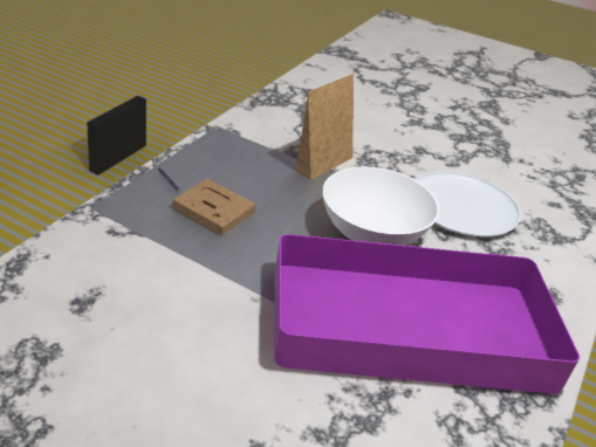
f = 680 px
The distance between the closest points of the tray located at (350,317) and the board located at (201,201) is 105 mm.
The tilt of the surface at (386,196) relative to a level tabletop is 53°.
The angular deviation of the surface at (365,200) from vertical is 46°.
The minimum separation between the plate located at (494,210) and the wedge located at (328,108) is 129 mm.
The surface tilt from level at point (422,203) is 66°.
